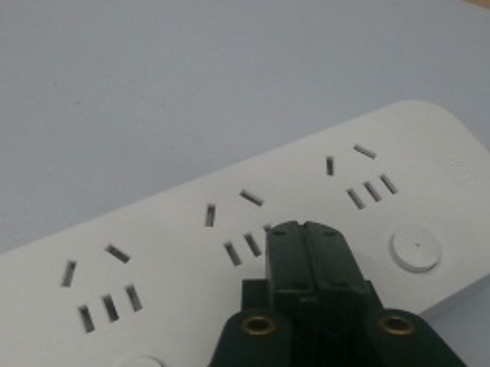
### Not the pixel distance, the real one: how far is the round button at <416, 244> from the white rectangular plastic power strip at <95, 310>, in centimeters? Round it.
9 centimeters

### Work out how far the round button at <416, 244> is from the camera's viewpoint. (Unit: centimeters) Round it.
12 centimeters

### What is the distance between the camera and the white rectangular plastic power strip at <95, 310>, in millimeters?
108 millimeters

